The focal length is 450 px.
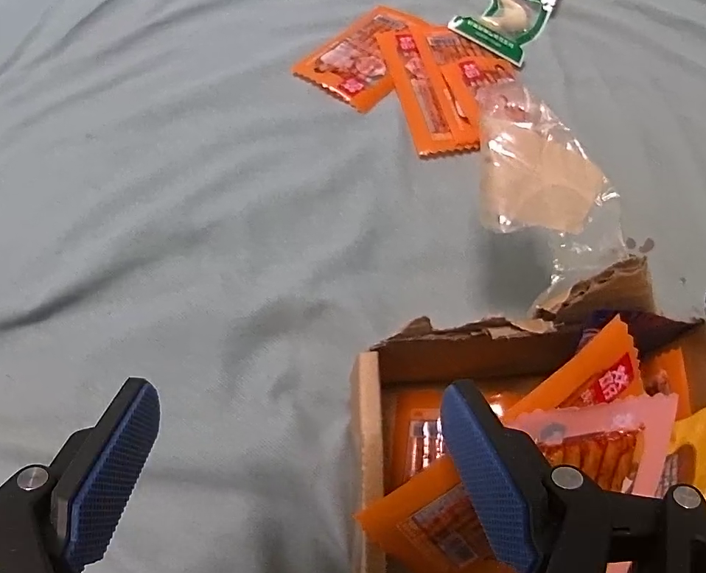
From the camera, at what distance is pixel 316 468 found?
0.193 metres

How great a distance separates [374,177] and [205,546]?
0.682 ft

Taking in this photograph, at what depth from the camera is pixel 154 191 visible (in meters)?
0.241

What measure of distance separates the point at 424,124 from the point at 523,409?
18.2 centimetres

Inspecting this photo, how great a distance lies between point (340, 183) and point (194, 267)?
0.091 m

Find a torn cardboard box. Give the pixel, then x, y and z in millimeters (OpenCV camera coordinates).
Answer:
[370, 468], at (6, 57, 135)

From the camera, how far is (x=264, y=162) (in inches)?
9.79

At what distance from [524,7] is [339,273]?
10.84 inches

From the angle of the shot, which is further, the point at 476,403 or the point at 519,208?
the point at 519,208

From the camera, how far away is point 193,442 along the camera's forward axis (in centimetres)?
19.5

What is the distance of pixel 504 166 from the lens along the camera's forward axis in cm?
16.5

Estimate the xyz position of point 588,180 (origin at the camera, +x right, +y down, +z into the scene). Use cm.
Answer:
(9.1, -3.9, 15.4)

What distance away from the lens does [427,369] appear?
0.169 m

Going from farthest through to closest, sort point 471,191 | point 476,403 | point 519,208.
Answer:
point 471,191
point 519,208
point 476,403

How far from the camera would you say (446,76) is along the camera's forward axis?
264mm

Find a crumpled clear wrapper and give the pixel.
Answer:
(539, 174)

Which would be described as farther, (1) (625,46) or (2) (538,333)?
(1) (625,46)

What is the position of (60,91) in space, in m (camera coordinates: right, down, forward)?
(-0.224, -0.151, 0.276)

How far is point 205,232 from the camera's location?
0.232m

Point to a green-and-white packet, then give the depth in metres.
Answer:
(510, 15), 0.293 metres
